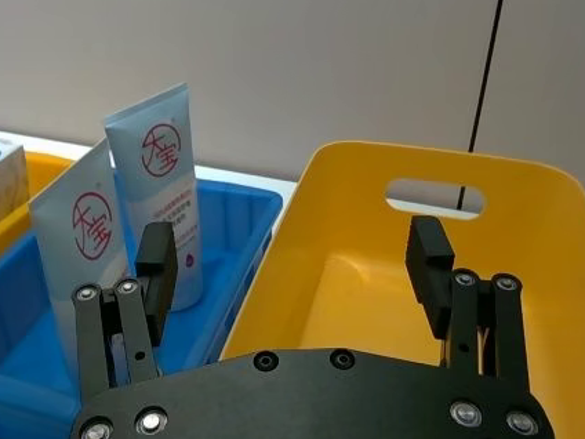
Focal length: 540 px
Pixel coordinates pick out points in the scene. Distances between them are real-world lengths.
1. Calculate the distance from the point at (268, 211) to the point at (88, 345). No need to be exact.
Straight line: 0.31 m.
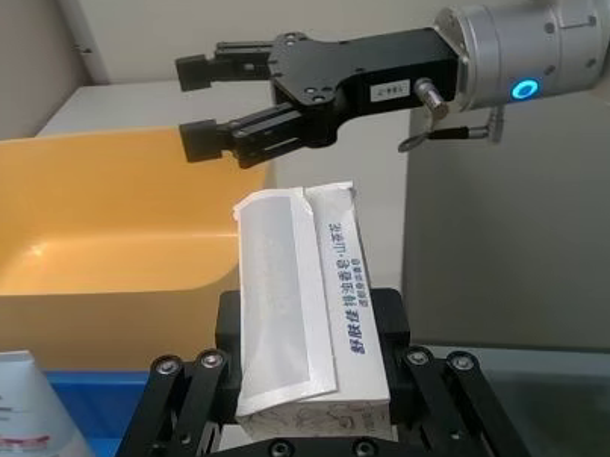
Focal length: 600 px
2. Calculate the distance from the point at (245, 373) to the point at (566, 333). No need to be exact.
Straight line: 1.18 m.
